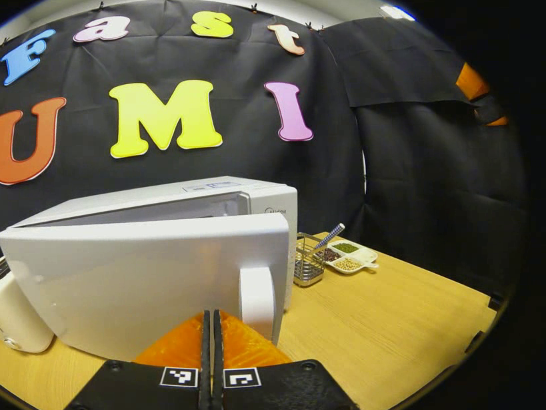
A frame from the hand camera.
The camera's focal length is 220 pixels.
[INFO] Distance (the spot at [107, 232], the handle near [257, 300]) (inches): 4.5
[INFO] closest to lens, the spot at [107, 232] or the spot at [373, 260]: spot at [107, 232]
[INFO] the spot at [278, 274]/the handle near [257, 300] closer to camera: handle near [257, 300]
[INFO] camera depth of the spot at [159, 230] (inches): 4.8
